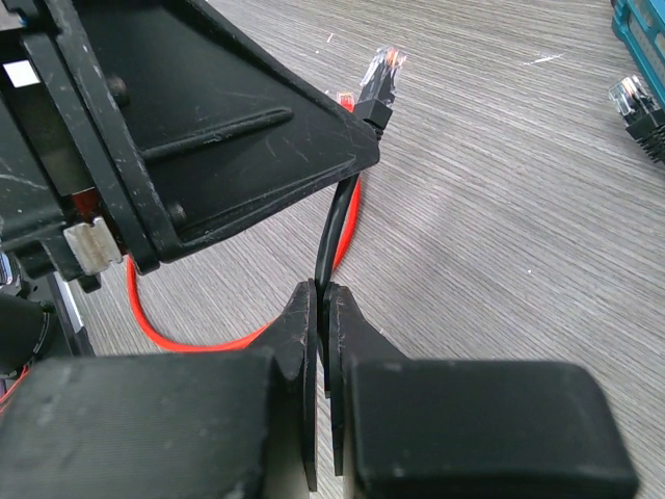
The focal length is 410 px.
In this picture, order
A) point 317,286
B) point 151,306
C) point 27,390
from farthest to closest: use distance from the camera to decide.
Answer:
point 151,306
point 317,286
point 27,390

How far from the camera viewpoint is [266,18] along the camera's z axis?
1.411 ft

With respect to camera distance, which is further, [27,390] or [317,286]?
[317,286]

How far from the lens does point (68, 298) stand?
0.368 m

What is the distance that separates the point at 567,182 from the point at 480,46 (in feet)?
0.422

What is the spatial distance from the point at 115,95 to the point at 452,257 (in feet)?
0.612

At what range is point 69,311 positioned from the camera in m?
0.360

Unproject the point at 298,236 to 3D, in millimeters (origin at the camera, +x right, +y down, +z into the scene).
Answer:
(-25, -9, 285)

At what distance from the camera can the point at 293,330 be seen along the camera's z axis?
99 mm

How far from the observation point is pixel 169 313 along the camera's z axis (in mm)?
307

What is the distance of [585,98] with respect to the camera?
0.775ft

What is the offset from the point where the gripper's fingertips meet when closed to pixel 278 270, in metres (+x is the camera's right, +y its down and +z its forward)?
(-0.035, -0.003, 0.130)

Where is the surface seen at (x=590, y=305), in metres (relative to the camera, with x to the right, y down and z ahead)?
(0.122, 0.027, 0.191)

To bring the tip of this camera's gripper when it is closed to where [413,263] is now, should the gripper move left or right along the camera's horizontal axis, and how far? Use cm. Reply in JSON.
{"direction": "right", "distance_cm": 4.9}

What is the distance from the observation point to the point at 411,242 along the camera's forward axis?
0.245m

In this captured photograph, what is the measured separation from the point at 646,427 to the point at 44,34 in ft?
0.339

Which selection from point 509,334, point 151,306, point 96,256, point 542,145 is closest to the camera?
point 96,256

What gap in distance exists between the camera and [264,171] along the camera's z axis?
114mm

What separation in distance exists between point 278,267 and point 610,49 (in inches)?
9.71

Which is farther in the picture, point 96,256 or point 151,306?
point 151,306

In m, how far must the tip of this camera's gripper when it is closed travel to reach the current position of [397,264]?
0.103

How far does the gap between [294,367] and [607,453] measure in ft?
0.185

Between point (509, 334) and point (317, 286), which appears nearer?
point (317, 286)

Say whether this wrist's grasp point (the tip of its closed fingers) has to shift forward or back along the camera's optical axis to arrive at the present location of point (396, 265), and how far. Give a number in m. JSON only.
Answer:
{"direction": "forward", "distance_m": 0.094}

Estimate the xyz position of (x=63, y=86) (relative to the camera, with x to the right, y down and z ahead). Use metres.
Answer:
(-0.051, -0.031, 0.076)

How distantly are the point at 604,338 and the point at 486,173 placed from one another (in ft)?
0.359

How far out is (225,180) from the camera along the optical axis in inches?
4.22
